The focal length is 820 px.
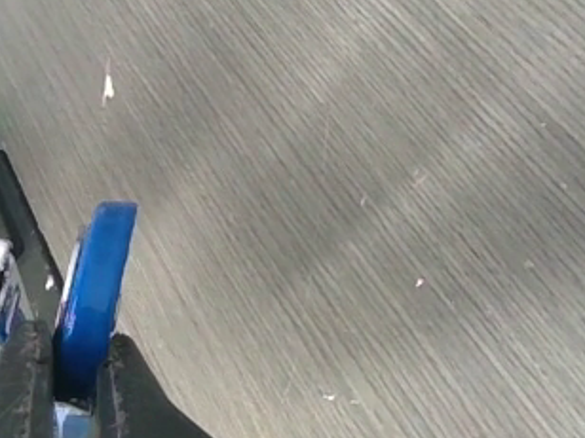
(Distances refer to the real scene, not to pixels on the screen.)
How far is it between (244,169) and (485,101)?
103 millimetres

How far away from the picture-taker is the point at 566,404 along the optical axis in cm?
24.2

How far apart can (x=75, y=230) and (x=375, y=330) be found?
0.196m

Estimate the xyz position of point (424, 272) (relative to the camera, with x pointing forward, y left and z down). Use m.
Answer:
(0.274, -0.039, 0.017)

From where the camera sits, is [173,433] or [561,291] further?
[561,291]

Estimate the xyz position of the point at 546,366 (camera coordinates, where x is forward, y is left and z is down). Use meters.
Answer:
(0.246, -0.067, 0.041)

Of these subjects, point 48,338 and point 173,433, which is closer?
point 173,433

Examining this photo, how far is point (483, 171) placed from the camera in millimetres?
260

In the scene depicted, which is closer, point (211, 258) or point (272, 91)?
point (272, 91)

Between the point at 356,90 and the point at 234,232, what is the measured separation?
7.8cm

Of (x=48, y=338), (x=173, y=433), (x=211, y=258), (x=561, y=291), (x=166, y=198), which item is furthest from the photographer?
(x=166, y=198)

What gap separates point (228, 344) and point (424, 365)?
0.298 ft

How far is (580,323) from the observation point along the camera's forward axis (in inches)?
9.47

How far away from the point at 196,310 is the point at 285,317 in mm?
52

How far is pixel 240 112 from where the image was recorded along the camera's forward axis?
33.3 centimetres

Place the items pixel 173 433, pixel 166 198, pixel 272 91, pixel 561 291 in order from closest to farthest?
pixel 173 433 < pixel 561 291 < pixel 272 91 < pixel 166 198

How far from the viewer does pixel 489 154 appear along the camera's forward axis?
258 millimetres

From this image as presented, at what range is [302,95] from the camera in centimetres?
30.9

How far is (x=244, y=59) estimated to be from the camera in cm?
33.0

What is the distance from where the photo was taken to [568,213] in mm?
243

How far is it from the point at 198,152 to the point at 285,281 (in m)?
0.073

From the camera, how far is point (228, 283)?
33.7 centimetres

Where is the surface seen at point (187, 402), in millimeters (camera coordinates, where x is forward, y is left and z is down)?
(356, 46, 80)
